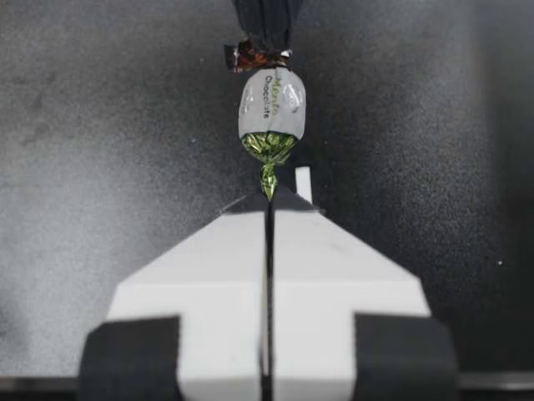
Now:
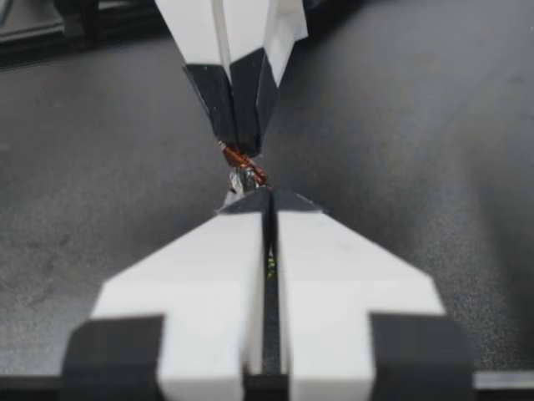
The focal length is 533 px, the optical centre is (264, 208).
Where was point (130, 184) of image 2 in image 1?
[118, 18]
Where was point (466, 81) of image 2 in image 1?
out of view
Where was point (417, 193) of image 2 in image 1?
[420, 49]
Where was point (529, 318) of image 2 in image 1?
[509, 182]
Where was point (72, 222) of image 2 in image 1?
[57, 58]
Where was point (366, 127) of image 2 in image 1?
out of view
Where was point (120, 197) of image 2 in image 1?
[108, 33]
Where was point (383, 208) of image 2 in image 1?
[383, 63]
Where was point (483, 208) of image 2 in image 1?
[484, 69]
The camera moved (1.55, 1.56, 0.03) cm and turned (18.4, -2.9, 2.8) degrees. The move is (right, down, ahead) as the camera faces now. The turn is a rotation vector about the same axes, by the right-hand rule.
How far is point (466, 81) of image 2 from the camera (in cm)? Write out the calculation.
In image 1: out of view, so can't triangulate
Depth by eye ≈ 44.3 cm
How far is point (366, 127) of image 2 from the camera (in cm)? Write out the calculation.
In image 1: out of view, so can't triangulate
Depth by eye ≈ 43.0 cm
